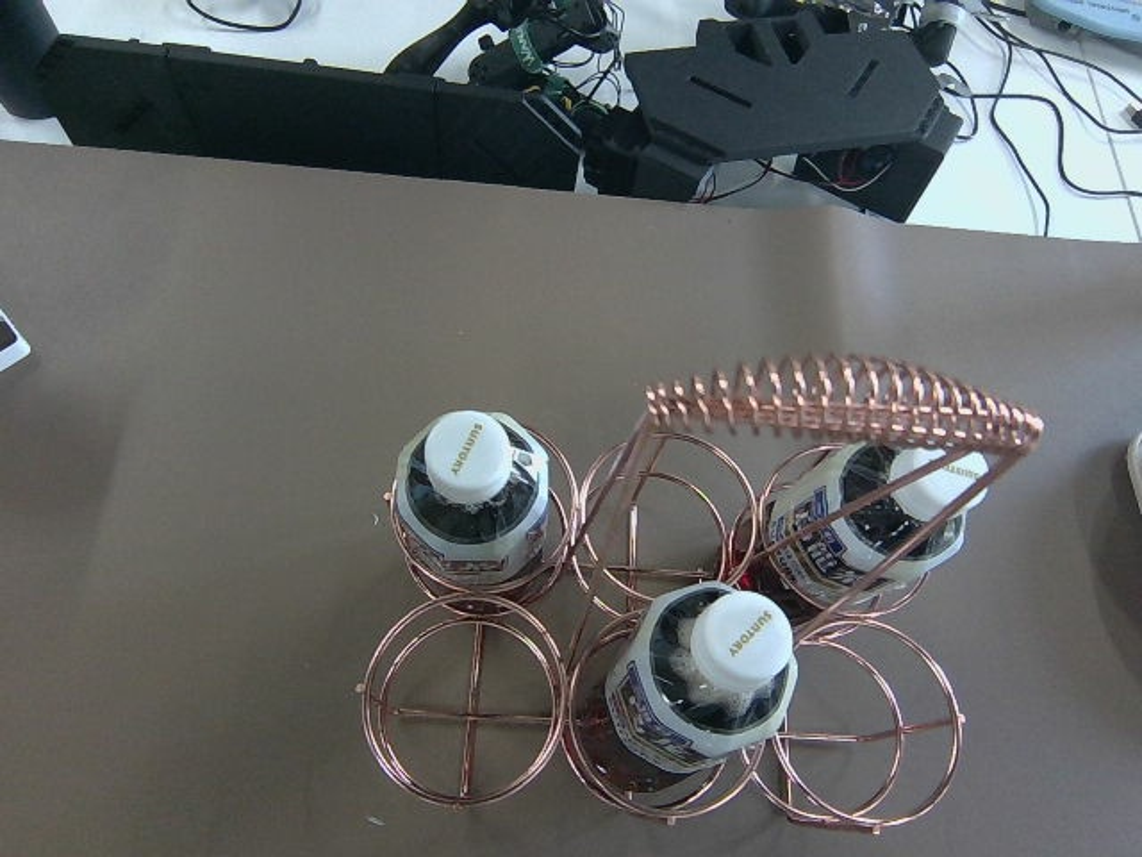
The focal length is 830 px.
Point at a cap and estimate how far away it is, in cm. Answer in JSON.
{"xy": [466, 445], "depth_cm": 28.8}
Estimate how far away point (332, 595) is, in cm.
47.5
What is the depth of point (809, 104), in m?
0.631
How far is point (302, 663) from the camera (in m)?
0.459
